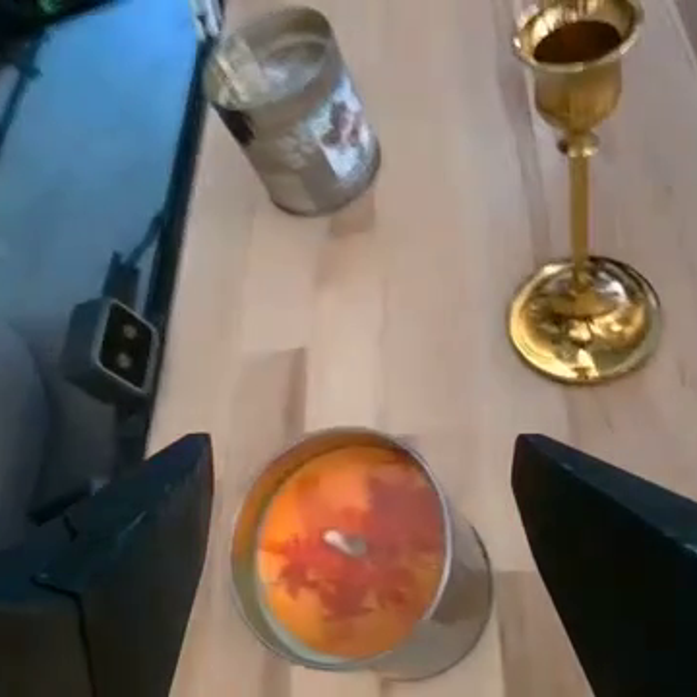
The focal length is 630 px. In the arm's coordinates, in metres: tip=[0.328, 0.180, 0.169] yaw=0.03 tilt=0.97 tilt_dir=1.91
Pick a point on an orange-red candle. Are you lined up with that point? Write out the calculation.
Orange-red candle: pixel (353, 533)
Where the gripper would land if lowered straight down: (526, 611)
Offset right in the image ≈ -0.044 m
Offset up in the image ≈ 0.017 m
Image right, in the arm's axes = (cos(yaw), sin(yaw)) = (cos(0.03), sin(0.03)) = (1.000, 0.030)
Image up, in the arm's axes = (-sin(yaw), cos(yaw)) = (-0.030, 1.000)
Move = offset right × image right + offset up × image up = -0.044 × (1.000, 0.030) + 0.017 × (-0.030, 1.000) = (-0.045, 0.016) m
New position = tip + move = (0.328, 0.180) + (-0.045, 0.016) = (0.283, 0.196) m
Distance to move = √((-0.045)² + 0.016²) = 0.048 m
Lined up (within 0.02 m)? 0.048 ≥ 0.02, so no
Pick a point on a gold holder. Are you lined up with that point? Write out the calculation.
Gold holder: pixel (585, 308)
Where the gripper would land if lowered straight down: (526, 611)
Offset right in the image ≈ 0.049 m
Offset up in the image ≈ 0.122 m
Image right, in the arm's axes = (cos(yaw), sin(yaw)) = (cos(0.03), sin(0.03)) = (1.000, 0.030)
Image up, in the arm's axes = (-sin(yaw), cos(yaw)) = (-0.030, 1.000)
Move = offset right × image right + offset up × image up = 0.049 × (1.000, 0.030) + 0.122 × (-0.030, 1.000) = (0.045, 0.123) m
New position = tip + move = (0.328, 0.180) + (0.045, 0.123) = (0.373, 0.303) m
Distance to move = √(0.045² + 0.123²) = 0.131 m
Lined up (within 0.02 m)? 0.131 ≥ 0.02, so no
